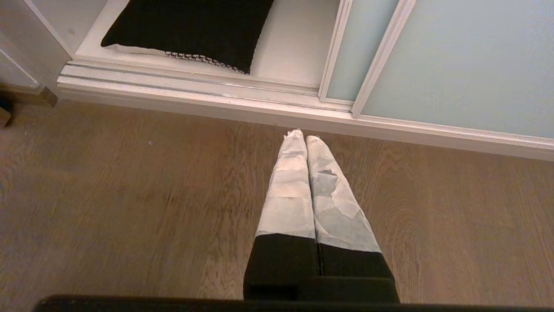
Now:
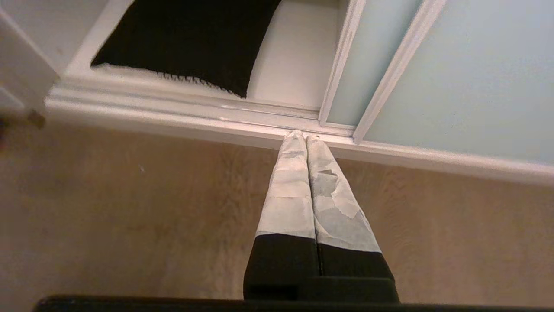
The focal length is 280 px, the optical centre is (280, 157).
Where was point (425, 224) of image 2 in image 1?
[420, 194]
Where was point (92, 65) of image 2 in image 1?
[103, 45]
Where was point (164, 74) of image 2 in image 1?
[172, 53]
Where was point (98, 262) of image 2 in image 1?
[110, 228]
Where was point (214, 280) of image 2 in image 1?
[220, 244]
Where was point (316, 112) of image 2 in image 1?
[315, 89]
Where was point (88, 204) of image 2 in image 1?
[100, 175]
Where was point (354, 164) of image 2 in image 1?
[353, 139]
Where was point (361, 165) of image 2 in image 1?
[359, 140]
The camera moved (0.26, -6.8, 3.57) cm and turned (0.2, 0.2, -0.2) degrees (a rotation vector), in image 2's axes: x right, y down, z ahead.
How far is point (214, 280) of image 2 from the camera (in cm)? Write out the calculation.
Match in image 1: (220, 244)
Lens distortion: small
Corrected for the turn = (220, 244) rotated by (-0.2, -0.2, 0.2) degrees = (219, 245)
Parallax in y = 245 - 280 = -35 px
Pixels from centre = 245 - 157 = 88 px
Depth = (focal length × move down - pixels from centre × move ahead) / parallax = (280 × (-6.8) - 88 × 3.57) / (-35) = (-1904 - 314.16) / (-35) = -2218.16 / (-35) = 63.4 cm
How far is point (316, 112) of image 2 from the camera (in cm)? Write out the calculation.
Match in image 1: (315, 89)
Lens distortion: small
Corrected for the turn = (315, 89) rotated by (-0.2, -0.2, 0.2) degrees = (314, 90)
Parallax in y = 90 - 112 = -22 px
Pixels from centre = 90 - 157 = -67 px
Depth = (focal length × move down - pixels from centre × move ahead) / parallax = (280 × (-6.8) - (-67) × 3.57) / (-22) = (-1904 - (-239.19)) / (-22) = -1664.81 / (-22) = 75.7 cm
